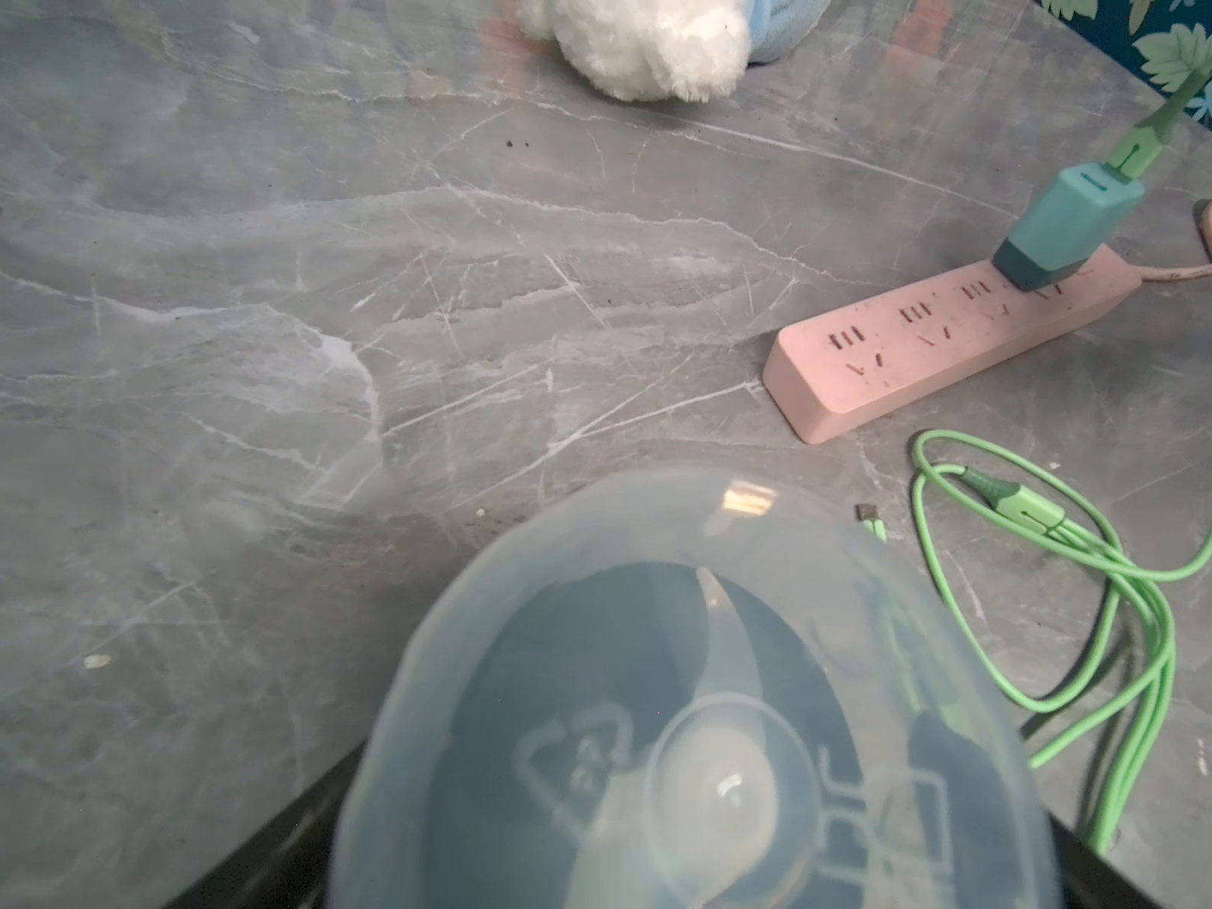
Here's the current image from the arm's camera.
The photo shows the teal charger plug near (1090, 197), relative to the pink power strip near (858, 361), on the right.
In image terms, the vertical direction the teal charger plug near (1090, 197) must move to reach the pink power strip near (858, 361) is down.
